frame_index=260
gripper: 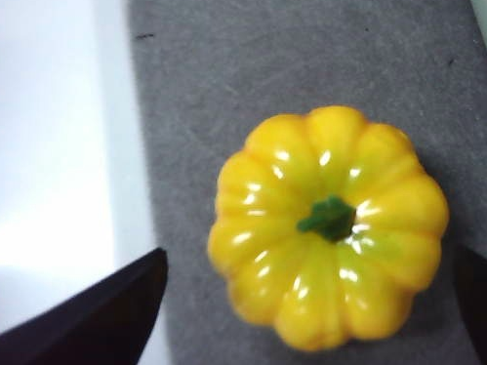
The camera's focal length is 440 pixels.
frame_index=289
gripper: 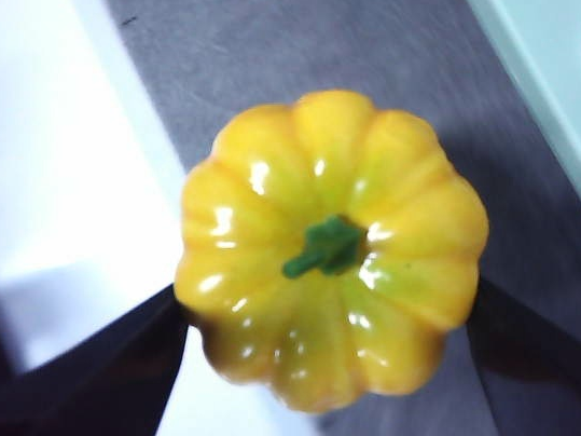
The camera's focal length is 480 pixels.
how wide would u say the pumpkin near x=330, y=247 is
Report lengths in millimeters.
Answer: 69 mm
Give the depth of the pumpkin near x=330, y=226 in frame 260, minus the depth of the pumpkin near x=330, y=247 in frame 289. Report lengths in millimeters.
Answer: 26 mm
